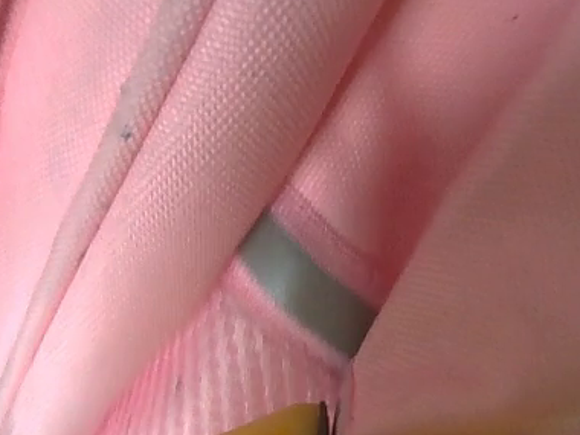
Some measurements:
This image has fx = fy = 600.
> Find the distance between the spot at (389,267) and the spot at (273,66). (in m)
around 0.035 meters
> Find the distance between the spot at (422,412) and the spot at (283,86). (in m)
around 0.048 meters
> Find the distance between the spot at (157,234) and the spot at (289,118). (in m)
around 0.028 meters
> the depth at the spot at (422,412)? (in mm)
around 78 millimeters
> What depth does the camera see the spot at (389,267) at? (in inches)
around 3.6 inches
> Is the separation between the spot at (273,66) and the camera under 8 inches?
yep
